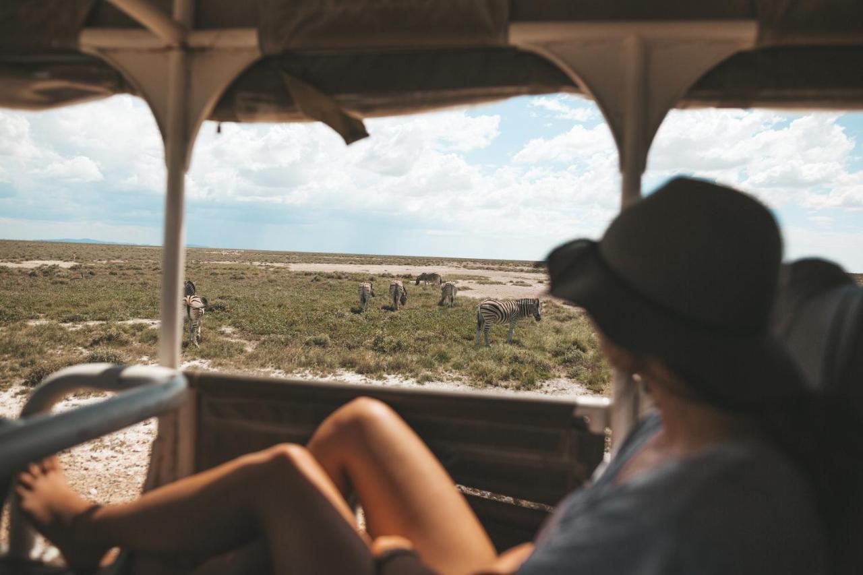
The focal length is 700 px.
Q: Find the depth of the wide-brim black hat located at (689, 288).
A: Its depth is about 71.8 cm.
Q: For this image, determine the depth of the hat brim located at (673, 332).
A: It's 72.4 cm away.
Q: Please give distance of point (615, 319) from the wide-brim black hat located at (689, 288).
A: About 8.2 cm, straight-line.
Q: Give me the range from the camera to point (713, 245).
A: Estimated at 72.1 cm.
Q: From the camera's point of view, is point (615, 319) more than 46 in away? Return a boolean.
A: False
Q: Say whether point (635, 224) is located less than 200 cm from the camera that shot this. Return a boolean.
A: True
